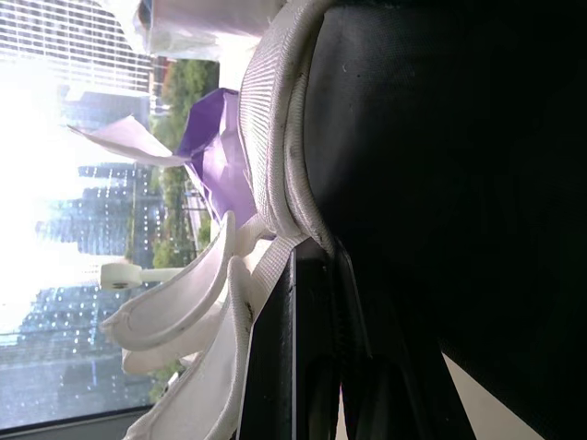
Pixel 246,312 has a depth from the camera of 9.9 cm.
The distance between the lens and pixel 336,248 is 8.4 cm.
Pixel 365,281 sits 7.1 cm from the camera.
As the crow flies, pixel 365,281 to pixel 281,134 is 3.6 cm.
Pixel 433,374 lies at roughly 6.1 cm from the camera.
